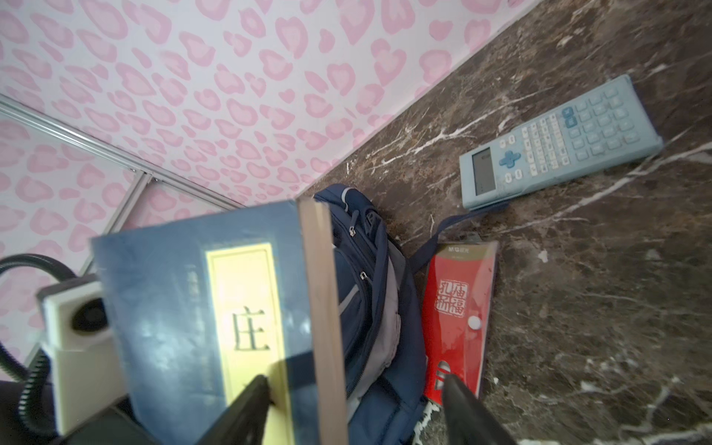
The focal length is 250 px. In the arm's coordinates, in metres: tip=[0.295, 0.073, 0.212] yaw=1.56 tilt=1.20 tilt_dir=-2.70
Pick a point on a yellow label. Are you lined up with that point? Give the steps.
Yellow label: at (241, 267)
Going straight down, the gripper lands at: (537, 374)
Offset right in the picture ~ -0.018 m
Offset up in the picture ~ 0.031 m
Picture right, in the arm's axes = (cos(yaw), sin(yaw)) = (cos(1.56), sin(1.56)) = (0.011, 1.000)
Picture up, in the arm's axes = (-sin(yaw), cos(yaw)) = (-1.000, 0.011)
Move = offset right * picture right + offset up * picture up = -0.018 * (0.011, 1.000) + 0.031 * (-1.000, 0.011) = (-0.031, -0.018) m
New position = tip + move = (0.295, 0.073) + (-0.031, -0.018) = (0.264, 0.055) m
Length of the move = sqrt((-0.031)**2 + (-0.018)**2) = 0.036 m
Lined up (within 0.02 m)? 0.036 >= 0.02, so no
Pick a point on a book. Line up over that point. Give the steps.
Book: at (461, 271)
Going straight down, the gripper lands at: (537, 374)
Offset right in the picture ~ -0.046 m
Offset up in the picture ~ 0.100 m
Picture right, in the arm's axes = (cos(yaw), sin(yaw)) = (cos(1.56), sin(1.56)) = (0.011, 1.000)
Picture up, in the arm's axes = (-sin(yaw), cos(yaw)) = (-1.000, 0.011)
Move = offset right * picture right + offset up * picture up = -0.046 * (0.011, 1.000) + 0.100 * (-1.000, 0.011) = (-0.101, -0.045) m
New position = tip + move = (0.295, 0.073) + (-0.101, -0.045) = (0.194, 0.028) m
Length of the move = sqrt((-0.101)**2 + (-0.045)**2) = 0.111 m
Lined up already (within 0.02 m)? 0.111 >= 0.02, so no
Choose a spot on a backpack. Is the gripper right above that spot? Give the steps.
Backpack: at (379, 303)
Going straight down, the gripper lands at: (537, 374)
Offset right in the picture ~ -0.119 m
Offset up in the picture ~ 0.067 m
Picture right, in the arm's axes = (cos(yaw), sin(yaw)) = (cos(1.56), sin(1.56)) = (0.011, 1.000)
Picture up, in the arm's axes = (-sin(yaw), cos(yaw)) = (-1.000, 0.011)
Move = offset right * picture right + offset up * picture up = -0.119 * (0.011, 1.000) + 0.067 * (-1.000, 0.011) = (-0.068, -0.118) m
New position = tip + move = (0.295, 0.073) + (-0.068, -0.118) = (0.227, -0.045) m
Length of the move = sqrt((-0.068)**2 + (-0.118)**2) = 0.136 m
Lined up (within 0.02 m)? 0.136 >= 0.02, so no
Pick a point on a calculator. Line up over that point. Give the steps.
Calculator: at (594, 133)
Going straight down, the gripper lands at: (537, 374)
Offset right in the picture ~ 0.107 m
Offset up in the picture ~ 0.183 m
Picture right, in the arm's axes = (cos(yaw), sin(yaw)) = (cos(1.56), sin(1.56)) = (0.011, 1.000)
Picture up, in the arm's axes = (-sin(yaw), cos(yaw)) = (-1.000, 0.011)
Move = offset right * picture right + offset up * picture up = 0.107 * (0.011, 1.000) + 0.183 * (-1.000, 0.011) = (-0.182, 0.109) m
New position = tip + move = (0.295, 0.073) + (-0.182, 0.109) = (0.113, 0.182) m
Length of the move = sqrt((-0.182)**2 + 0.109**2) = 0.212 m
Lined up already (within 0.02 m)? 0.212 >= 0.02, so no
